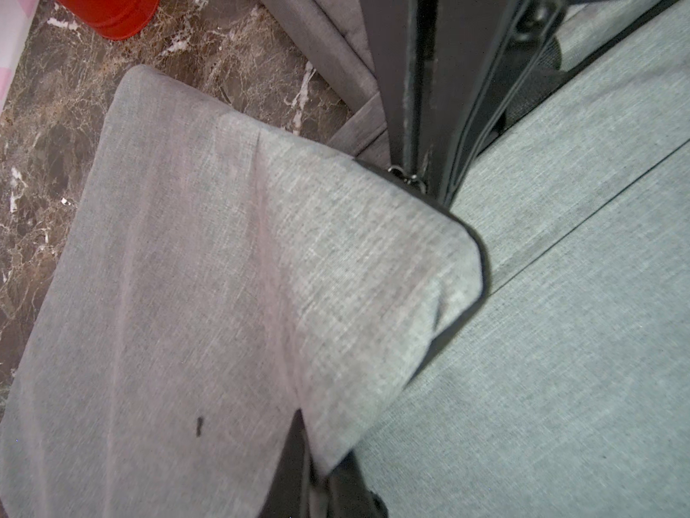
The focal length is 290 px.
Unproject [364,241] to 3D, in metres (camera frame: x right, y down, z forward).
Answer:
(0.005, -0.005, 0.083)

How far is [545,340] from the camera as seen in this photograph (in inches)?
7.17

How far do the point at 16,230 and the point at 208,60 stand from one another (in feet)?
0.865

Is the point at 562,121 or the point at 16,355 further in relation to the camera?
the point at 16,355

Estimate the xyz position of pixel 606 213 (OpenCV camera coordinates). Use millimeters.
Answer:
(145, -24, 177)

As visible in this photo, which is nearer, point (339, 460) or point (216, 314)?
point (339, 460)

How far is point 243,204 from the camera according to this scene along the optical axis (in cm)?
12.8

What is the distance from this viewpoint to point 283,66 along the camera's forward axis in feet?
0.768

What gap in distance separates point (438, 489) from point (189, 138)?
0.807 ft

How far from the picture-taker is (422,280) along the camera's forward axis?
71mm

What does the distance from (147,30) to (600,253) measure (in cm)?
38.4

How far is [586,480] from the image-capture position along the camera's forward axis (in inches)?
7.03

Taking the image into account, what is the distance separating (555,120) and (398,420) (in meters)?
0.189

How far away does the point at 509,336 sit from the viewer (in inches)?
7.25

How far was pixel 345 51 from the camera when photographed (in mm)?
172

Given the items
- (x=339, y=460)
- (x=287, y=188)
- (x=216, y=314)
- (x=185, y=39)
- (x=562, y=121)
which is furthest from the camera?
(x=185, y=39)

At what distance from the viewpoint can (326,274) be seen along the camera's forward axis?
82 mm
